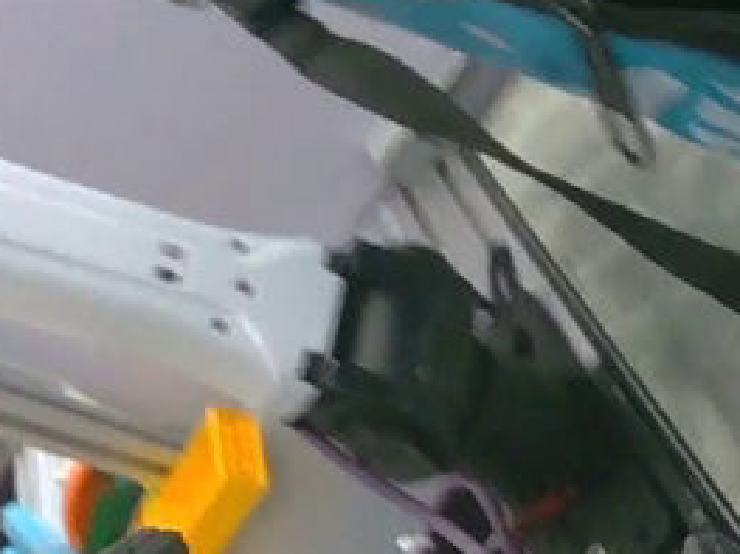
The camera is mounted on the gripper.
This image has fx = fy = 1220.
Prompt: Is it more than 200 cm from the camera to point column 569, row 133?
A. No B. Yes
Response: A.

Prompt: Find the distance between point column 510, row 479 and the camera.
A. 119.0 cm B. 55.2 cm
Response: B.

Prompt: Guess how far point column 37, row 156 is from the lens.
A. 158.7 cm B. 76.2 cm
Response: B.

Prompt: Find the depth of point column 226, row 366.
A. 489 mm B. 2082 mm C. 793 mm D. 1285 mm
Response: A.

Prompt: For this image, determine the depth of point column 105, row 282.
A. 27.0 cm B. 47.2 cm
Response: B.

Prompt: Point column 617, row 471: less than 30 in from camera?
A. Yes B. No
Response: A.

